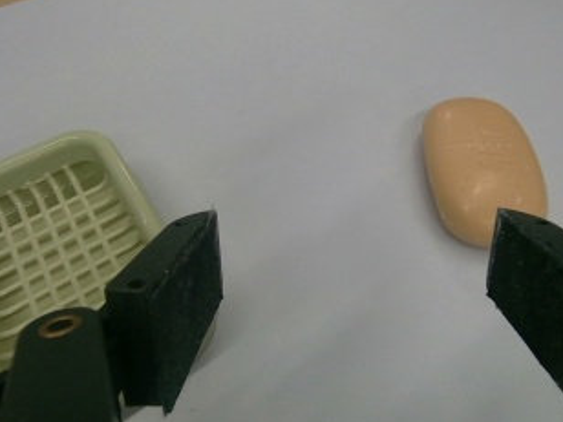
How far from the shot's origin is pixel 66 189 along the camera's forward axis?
7.97 inches

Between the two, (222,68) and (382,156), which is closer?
(382,156)

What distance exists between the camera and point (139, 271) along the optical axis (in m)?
0.074

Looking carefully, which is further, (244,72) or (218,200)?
(244,72)

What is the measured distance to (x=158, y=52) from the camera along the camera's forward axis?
0.278 m

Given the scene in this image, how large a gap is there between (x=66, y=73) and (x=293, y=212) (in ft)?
0.603

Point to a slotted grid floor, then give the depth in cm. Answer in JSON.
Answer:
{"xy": [46, 240], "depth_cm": 19.0}

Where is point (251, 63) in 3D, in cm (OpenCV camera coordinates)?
(-2.0, -9.9, 26.9)

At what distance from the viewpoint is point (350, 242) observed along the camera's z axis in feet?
0.642

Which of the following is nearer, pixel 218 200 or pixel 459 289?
pixel 459 289

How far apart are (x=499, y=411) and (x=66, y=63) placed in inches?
12.53

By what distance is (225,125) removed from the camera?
241 mm

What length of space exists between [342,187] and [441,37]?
0.497 ft

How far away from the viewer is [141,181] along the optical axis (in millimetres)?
222

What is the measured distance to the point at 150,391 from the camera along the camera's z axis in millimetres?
71

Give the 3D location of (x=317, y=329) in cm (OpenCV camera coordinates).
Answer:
(1.6, 5.2, 17.4)

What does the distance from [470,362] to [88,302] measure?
16.3cm

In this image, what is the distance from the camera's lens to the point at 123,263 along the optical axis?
180 millimetres
